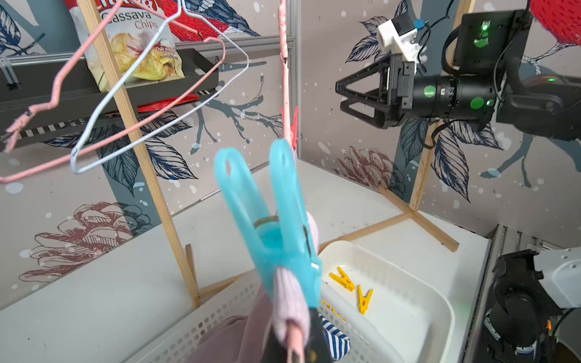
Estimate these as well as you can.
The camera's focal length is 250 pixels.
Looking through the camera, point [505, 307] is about 40 cm away.
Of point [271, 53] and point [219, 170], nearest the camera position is point [219, 170].
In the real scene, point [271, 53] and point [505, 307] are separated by 87 cm, point to point.
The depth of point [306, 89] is 93 cm.
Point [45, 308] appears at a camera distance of 51 cm.
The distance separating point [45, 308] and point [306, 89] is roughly 90 cm.
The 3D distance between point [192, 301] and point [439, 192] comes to 72 cm.
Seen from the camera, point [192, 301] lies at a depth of 50 cm.
